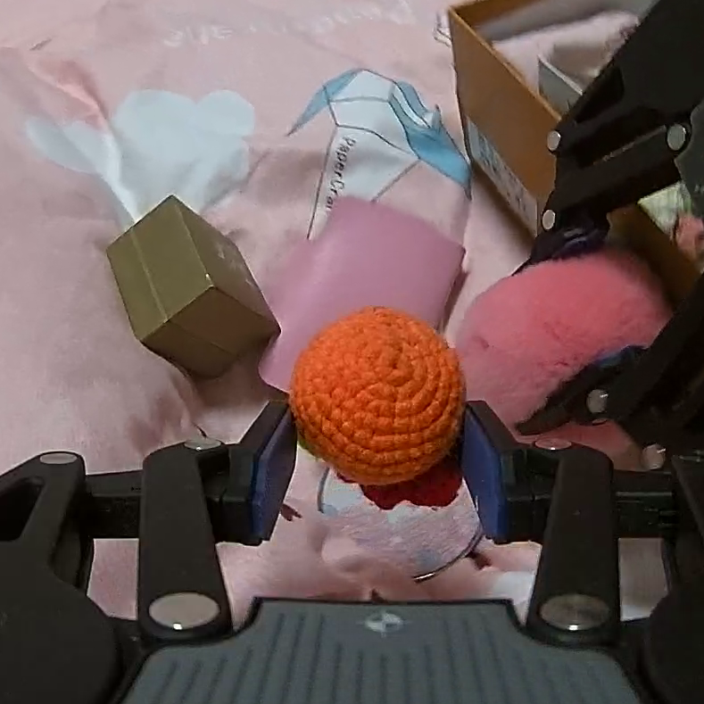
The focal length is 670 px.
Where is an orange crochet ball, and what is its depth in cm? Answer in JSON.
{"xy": [376, 385], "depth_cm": 14.3}
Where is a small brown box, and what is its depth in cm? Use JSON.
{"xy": [192, 296], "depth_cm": 27.0}
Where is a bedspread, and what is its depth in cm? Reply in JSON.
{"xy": [108, 14], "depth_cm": 46.7}
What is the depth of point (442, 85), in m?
0.408
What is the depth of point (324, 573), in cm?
22.2
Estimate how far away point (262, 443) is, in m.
0.125
